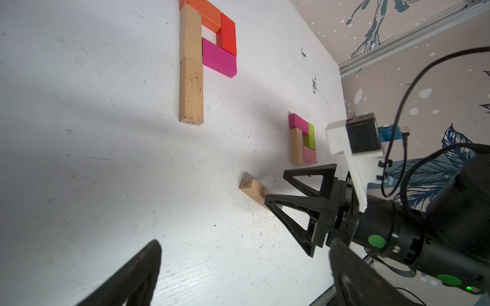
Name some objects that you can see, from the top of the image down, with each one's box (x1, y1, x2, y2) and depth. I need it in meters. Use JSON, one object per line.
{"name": "orange wooden block", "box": [179, 0, 222, 33], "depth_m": 0.252}
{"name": "orange wooden block", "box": [216, 13, 237, 57], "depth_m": 0.267}
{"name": "magenta wooden block", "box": [202, 38, 237, 78], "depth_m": 0.245}
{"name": "magenta wooden block", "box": [289, 114, 309, 136], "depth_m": 0.374}
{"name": "lime green wooden block", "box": [303, 123, 316, 150], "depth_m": 0.404}

